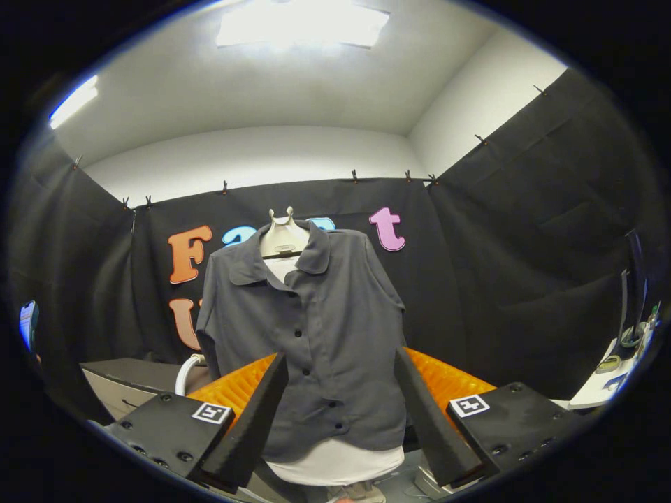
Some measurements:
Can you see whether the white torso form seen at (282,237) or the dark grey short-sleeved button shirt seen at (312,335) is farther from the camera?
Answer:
white torso form
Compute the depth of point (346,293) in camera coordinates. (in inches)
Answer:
19.6
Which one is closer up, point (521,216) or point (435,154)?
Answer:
point (521,216)
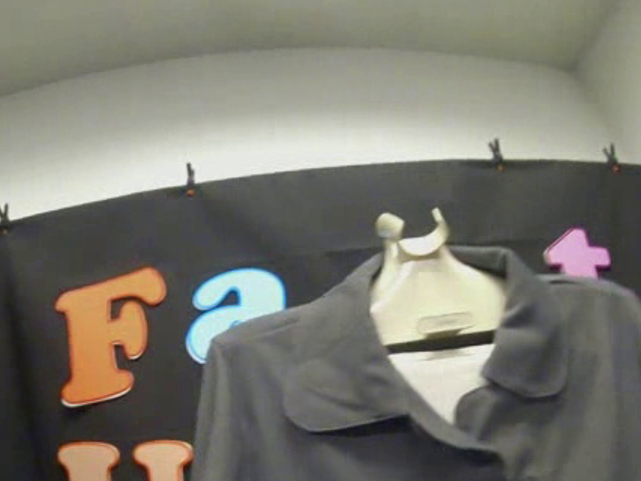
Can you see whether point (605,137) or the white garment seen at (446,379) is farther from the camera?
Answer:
point (605,137)
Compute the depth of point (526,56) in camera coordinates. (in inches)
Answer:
88.6
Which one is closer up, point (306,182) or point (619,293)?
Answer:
point (619,293)
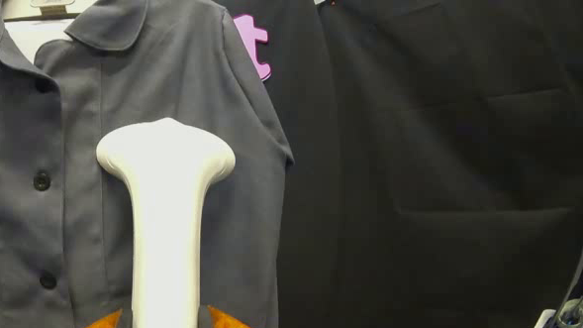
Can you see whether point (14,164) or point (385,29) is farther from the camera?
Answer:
point (385,29)
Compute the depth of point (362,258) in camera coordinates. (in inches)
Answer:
46.9
